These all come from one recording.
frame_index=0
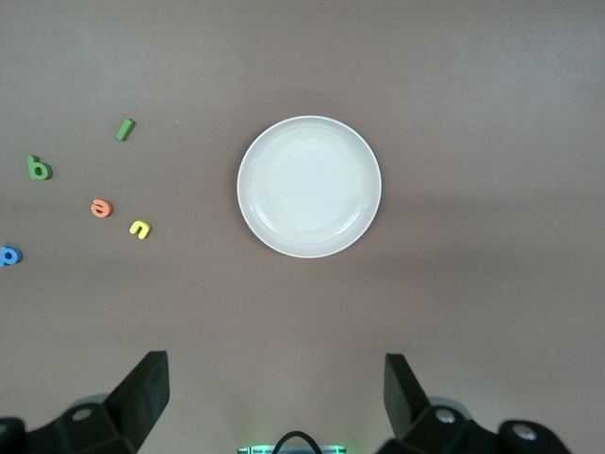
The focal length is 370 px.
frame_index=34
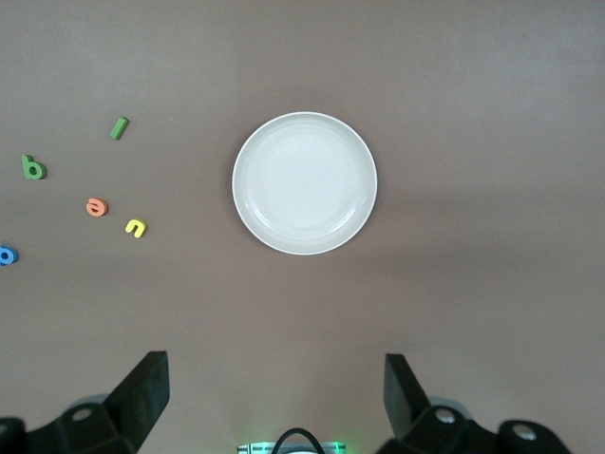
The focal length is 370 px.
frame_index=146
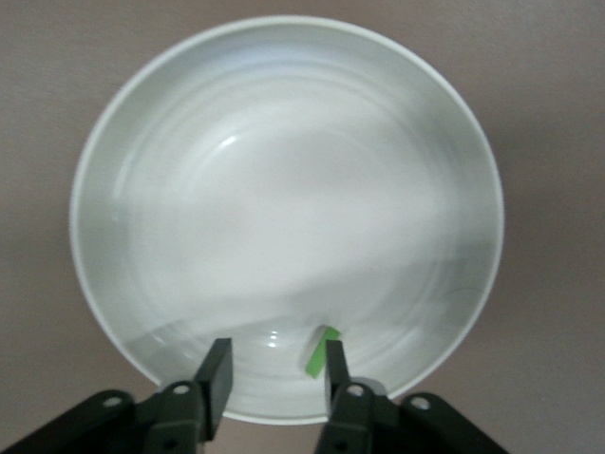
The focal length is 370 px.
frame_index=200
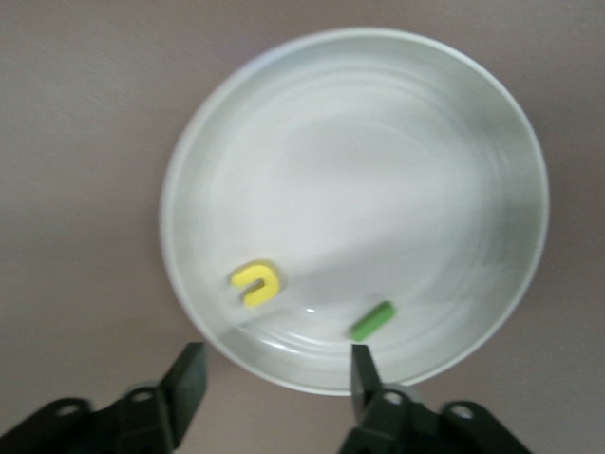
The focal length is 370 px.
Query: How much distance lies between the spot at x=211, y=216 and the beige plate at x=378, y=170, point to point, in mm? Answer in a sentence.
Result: The distance from the spot at x=211, y=216 to the beige plate at x=378, y=170 is 93 mm.
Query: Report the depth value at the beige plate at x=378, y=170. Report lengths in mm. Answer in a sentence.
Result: The beige plate at x=378, y=170 is at a depth of 199 mm.
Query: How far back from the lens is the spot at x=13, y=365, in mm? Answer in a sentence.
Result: The distance from the camera to the spot at x=13, y=365 is 235 mm.
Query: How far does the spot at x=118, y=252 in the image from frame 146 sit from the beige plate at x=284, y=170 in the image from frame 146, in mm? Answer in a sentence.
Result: As the crow flies, the beige plate at x=284, y=170 in the image from frame 146 to the spot at x=118, y=252 in the image from frame 146 is 91 mm.
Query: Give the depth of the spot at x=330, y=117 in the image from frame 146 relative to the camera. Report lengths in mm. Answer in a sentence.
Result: In camera coordinates, the spot at x=330, y=117 in the image from frame 146 has a depth of 171 mm.
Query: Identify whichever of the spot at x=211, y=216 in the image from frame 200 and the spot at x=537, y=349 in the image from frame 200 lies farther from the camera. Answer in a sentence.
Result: From the camera's viewpoint, the farther of the spot at x=211, y=216 in the image from frame 200 and the spot at x=537, y=349 in the image from frame 200 is the spot at x=537, y=349 in the image from frame 200.
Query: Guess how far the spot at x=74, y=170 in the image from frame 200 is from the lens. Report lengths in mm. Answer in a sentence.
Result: The depth of the spot at x=74, y=170 in the image from frame 200 is 199 mm.
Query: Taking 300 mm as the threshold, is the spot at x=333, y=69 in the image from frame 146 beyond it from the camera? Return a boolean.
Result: False
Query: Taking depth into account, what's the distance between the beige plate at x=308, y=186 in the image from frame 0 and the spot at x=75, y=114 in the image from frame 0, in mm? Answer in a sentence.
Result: The spot at x=75, y=114 in the image from frame 0 lies at a distance from the beige plate at x=308, y=186 in the image from frame 0 of about 329 mm.
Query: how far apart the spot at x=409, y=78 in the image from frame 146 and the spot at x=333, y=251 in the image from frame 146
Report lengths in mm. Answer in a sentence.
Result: The actual distance between the spot at x=409, y=78 in the image from frame 146 and the spot at x=333, y=251 in the image from frame 146 is close to 89 mm.
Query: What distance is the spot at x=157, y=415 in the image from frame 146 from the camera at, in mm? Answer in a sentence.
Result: From where the picture was taken, the spot at x=157, y=415 in the image from frame 146 is about 102 mm away.
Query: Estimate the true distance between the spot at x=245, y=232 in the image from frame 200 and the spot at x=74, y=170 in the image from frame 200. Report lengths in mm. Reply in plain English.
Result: Straight-line distance, the spot at x=245, y=232 in the image from frame 200 to the spot at x=74, y=170 in the image from frame 200: 98 mm.
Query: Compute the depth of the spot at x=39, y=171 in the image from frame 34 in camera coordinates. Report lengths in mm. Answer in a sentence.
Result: The estimated depth of the spot at x=39, y=171 in the image from frame 34 from the camera is 504 mm.
